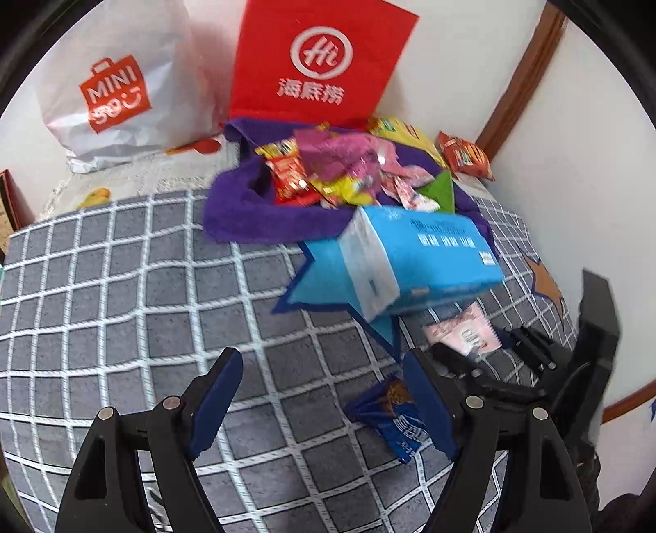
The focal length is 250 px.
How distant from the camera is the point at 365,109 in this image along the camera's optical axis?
1.072 ft

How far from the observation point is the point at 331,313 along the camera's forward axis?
0.204m

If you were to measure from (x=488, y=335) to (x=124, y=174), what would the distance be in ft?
1.494

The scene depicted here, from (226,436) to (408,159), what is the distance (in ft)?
1.524

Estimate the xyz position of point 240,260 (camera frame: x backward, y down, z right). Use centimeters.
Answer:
(-20.7, -2.1, -7.1)

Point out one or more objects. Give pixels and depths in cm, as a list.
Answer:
- dark blue crinkled wrapper [390,414]: 15.4 cm

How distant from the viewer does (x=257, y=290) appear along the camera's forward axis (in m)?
0.196

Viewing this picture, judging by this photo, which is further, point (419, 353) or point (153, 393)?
point (153, 393)

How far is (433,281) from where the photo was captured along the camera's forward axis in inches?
7.10

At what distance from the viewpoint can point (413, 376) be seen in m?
0.099

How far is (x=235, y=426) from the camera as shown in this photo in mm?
138

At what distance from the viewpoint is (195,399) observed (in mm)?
70

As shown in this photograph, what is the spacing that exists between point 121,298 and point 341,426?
0.195m

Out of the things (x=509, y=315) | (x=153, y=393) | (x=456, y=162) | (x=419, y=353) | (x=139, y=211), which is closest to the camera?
(x=419, y=353)

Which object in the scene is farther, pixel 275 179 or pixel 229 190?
pixel 275 179

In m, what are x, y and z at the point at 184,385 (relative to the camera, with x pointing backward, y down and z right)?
(-0.142, 0.067, -0.094)

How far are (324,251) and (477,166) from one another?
55.5cm

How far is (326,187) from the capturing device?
23.5 centimetres
